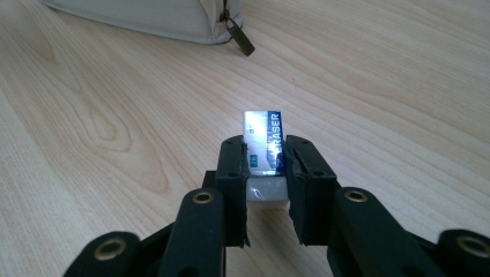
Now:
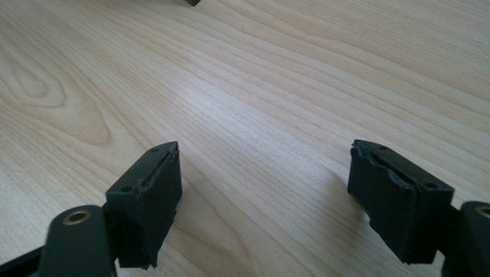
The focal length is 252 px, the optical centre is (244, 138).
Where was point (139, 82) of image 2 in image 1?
[195, 132]
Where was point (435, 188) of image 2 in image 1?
on the gripper
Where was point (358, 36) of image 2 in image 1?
[413, 95]
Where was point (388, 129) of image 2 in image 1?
[445, 203]
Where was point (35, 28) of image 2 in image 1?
[109, 73]
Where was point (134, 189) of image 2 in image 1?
on the gripper
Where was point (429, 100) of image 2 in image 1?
out of view
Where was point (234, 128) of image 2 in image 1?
hidden
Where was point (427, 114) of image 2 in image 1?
out of view
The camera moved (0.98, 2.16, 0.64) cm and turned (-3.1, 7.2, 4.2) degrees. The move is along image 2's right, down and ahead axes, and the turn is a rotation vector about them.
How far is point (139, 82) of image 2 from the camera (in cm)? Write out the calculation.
Match in image 1: (195, 132)
Lens distortion: small
Corrected for the turn = (195, 132) rotated by (3.1, -7.2, -4.2) degrees = (160, 123)
Disparity in y = 123 − 82 = 41 px
Pixels from centre = 123 − 138 = -15 px
Depth = (focal length × move down − pixels from centre × move ahead) / disparity = (252 × 2.16 − (-15) × 0.64) / 41 = (544.32 − (-9.6)) / 41 = 553.92 / 41 = 13.5 cm
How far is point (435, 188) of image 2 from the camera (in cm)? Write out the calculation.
Match in image 1: it moves with the camera, so can't triangulate
Estimated depth ≈ 5.9 cm
